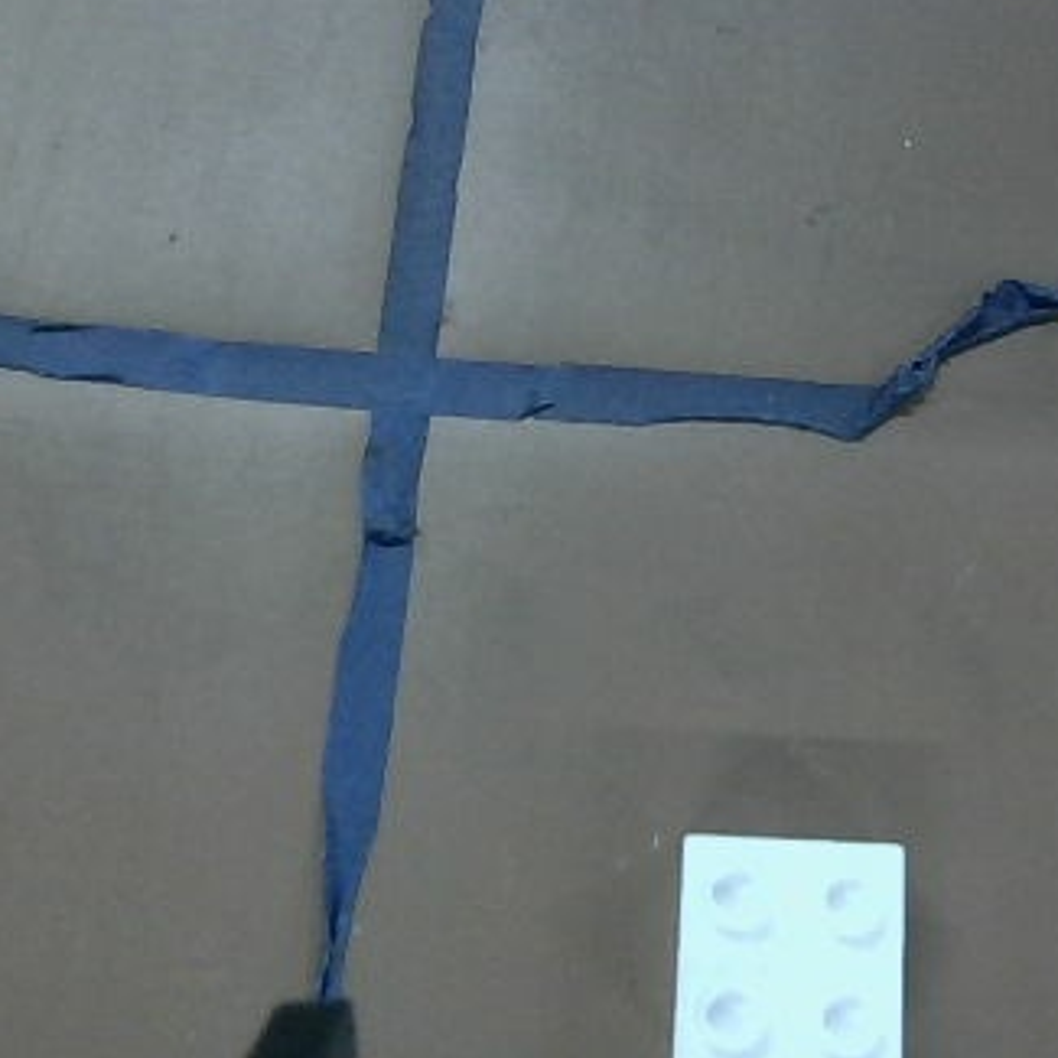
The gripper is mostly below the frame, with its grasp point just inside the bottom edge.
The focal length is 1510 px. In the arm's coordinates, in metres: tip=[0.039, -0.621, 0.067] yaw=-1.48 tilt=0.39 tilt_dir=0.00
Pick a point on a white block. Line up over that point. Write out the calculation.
White block: pixel (789, 926)
Where the gripper would land: (773, 1020)
Offset right in the picture ≈ 0.002 m
Offset up in the picture ≈ 0.013 m
Picture right, in the arm's axes = (cos(yaw), sin(yaw)) = (cos(-1.48), sin(-1.48)) = (0.091, -0.996)
Picture up, in the arm's axes = (-sin(yaw), cos(yaw)) = (0.996, 0.091)
Move = offset right × picture right + offset up × picture up = 0.002 × (0.091, -0.996) + 0.013 × (0.996, 0.091) = (0.013, -0.001) m
Target = tip + move = (0.039, -0.621) + (0.013, -0.001) = (0.052, -0.622) m
Distance to move = √(0.013² + (-0.001)²) = 0.013 m
Lined up to begin with (within 0.02 m)? 0.013 < 0.02, so yes
